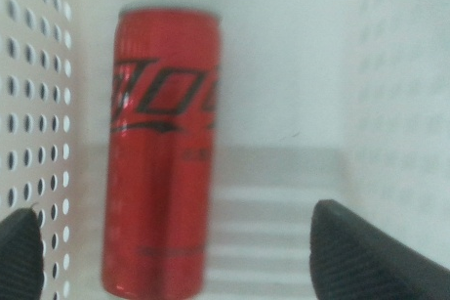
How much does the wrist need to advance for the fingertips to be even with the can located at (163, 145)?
3.7 inches.
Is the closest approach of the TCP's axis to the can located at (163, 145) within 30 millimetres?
Yes.
